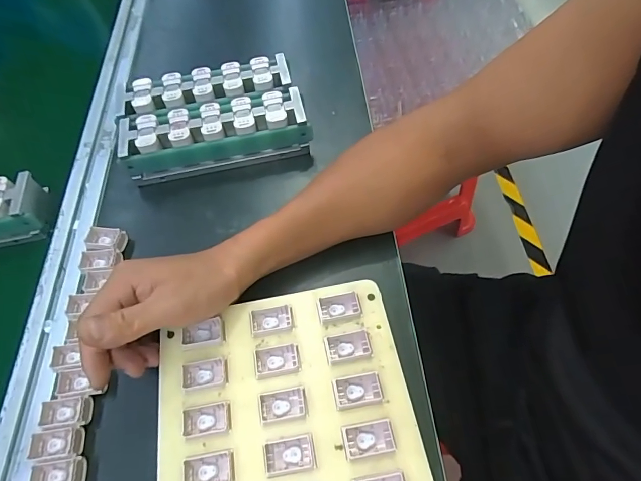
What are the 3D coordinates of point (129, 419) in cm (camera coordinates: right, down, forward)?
(-16.2, 15.2, 33.5)

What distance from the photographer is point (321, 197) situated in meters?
0.337

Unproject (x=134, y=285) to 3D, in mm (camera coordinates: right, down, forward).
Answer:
(-130, 31, 276)

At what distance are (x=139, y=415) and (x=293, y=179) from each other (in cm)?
26.3

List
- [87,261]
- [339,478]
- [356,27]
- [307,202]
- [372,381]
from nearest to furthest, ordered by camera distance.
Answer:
[339,478], [372,381], [307,202], [87,261], [356,27]

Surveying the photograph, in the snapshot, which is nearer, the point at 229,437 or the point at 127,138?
the point at 229,437

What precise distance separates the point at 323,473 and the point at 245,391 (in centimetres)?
7.6

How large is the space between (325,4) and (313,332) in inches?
20.72

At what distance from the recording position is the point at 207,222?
0.400 metres

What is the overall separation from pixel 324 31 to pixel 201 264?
1.387 feet

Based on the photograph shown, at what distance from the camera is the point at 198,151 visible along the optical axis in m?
0.405

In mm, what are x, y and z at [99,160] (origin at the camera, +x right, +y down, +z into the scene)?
(-251, -91, 447)

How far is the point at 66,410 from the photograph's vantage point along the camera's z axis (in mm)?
308

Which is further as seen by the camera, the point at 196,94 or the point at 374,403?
the point at 196,94

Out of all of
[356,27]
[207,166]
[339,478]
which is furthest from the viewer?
[356,27]

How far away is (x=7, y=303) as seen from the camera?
67.3cm

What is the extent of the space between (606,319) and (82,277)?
41.7 centimetres

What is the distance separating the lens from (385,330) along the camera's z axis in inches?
12.19

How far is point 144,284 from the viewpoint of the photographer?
0.276 metres

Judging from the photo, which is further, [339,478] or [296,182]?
[296,182]

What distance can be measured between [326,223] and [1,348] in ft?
2.161

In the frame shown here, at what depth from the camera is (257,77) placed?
17.04 inches

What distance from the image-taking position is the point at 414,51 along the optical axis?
2.696ft
